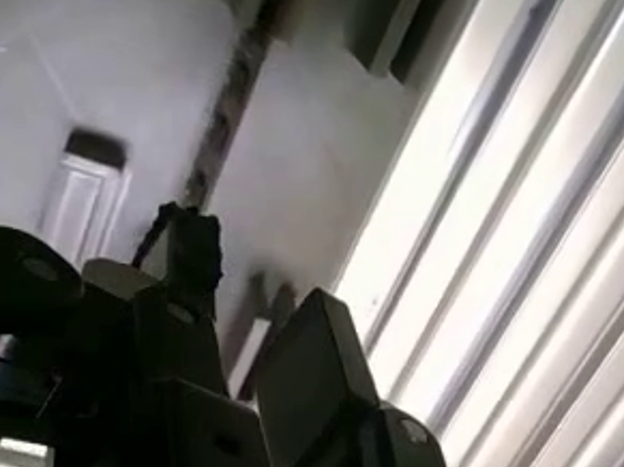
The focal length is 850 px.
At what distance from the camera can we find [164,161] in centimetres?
24.5

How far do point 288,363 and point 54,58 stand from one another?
0.127 meters

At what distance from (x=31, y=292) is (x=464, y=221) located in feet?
0.643

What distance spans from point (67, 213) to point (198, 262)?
116 mm

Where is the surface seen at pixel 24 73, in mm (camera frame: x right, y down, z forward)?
(-78, -43, 229)

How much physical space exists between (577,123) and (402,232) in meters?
0.060

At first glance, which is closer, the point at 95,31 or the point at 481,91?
the point at 95,31

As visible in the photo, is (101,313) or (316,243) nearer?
(101,313)

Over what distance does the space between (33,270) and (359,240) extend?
0.585 ft

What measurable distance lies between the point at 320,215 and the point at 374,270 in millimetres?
32

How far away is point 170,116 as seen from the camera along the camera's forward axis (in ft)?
0.788

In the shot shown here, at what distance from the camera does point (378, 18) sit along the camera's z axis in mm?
238

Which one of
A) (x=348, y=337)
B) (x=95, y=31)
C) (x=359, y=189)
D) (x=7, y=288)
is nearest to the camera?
(x=7, y=288)

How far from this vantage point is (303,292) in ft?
0.890

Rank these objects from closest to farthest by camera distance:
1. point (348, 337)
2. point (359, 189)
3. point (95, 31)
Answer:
point (348, 337), point (95, 31), point (359, 189)

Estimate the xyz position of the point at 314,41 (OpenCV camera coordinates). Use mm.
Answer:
(0, -51, 238)

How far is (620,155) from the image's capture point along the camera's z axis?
0.275 m

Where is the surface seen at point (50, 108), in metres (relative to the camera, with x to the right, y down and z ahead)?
(-0.073, -0.035, 0.234)

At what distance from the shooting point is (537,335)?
299 mm

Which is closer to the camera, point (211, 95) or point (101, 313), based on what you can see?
point (101, 313)

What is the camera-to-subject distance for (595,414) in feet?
1.042

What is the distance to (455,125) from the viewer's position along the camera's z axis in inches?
10.35

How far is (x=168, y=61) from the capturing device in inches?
9.21
